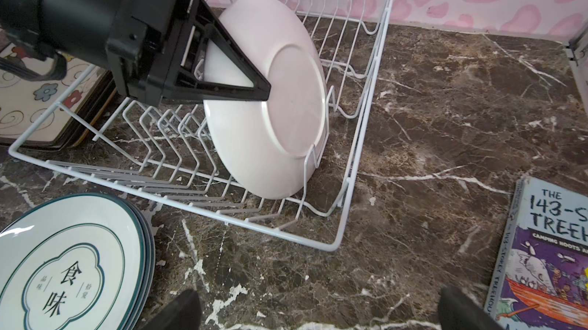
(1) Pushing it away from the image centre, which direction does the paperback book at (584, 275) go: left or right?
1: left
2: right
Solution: 2
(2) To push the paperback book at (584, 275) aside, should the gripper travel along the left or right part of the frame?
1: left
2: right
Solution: 2
